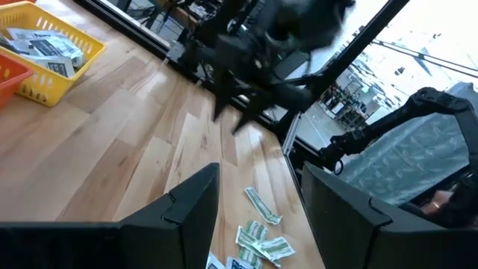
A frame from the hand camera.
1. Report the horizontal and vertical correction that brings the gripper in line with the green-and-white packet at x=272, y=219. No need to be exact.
Right 2 inches; down 9 inches
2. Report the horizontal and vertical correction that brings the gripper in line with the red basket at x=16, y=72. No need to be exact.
Left 10 inches; up 1 inch
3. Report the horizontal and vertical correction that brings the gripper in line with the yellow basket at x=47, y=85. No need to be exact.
Left 10 inches; up 1 inch
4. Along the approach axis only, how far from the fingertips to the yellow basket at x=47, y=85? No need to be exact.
Roughly 8 inches
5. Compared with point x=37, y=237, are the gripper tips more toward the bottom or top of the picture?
Top
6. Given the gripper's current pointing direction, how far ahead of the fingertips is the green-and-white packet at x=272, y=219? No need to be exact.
Roughly 10 inches
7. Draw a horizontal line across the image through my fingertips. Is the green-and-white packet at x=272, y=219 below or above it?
Below
